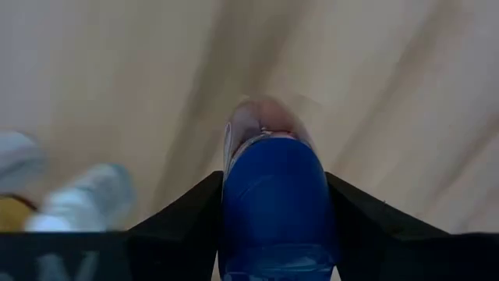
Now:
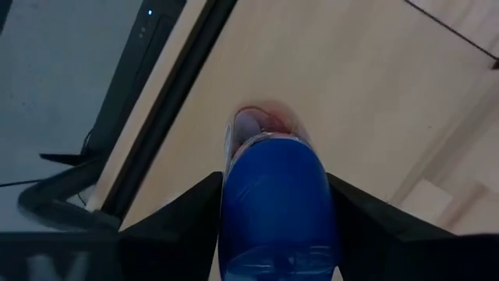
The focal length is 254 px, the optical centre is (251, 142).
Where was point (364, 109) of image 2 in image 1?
[132, 28]
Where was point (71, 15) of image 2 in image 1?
out of view
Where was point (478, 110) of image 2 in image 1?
[278, 18]
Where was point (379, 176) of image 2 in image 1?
[167, 91]
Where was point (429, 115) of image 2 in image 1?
[193, 26]
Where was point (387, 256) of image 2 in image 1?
on the gripper
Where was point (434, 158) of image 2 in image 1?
[249, 72]
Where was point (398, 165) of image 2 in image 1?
[181, 79]
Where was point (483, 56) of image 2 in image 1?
out of view
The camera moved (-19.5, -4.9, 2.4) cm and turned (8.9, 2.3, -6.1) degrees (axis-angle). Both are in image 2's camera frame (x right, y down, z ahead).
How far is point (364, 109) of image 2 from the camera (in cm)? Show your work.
In image 1: (132, 28)
Lens distortion: small
Without the rotation = (132, 28) rotated by (-8.9, -2.3, 6.1) degrees = (137, 59)
Disparity in x = 137 - 364 = -227 px
Pixels from centre = 137 - 251 = -114 px
Depth = (focal length * move right - pixels from centre * move ahead) / disparity = (254 * (-19.5) - (-114) * 2.4) / (-227) = (-4953 - (-273.6)) / (-227) = -4679.4 / (-227) = 20.6 cm
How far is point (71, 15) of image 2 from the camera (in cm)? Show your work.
In image 1: out of view, so can't triangulate
Estimated depth ~ 106.0 cm
